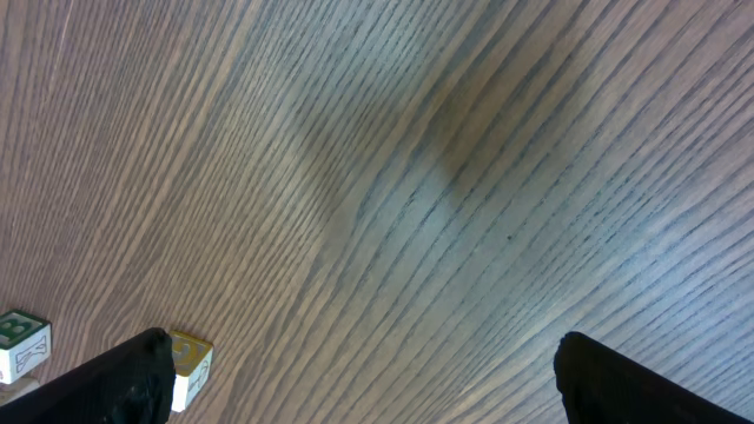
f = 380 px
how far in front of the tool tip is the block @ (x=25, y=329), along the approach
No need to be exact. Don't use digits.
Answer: Thirteen centimetres
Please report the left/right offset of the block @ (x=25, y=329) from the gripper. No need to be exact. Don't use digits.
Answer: Left by twenty-four centimetres
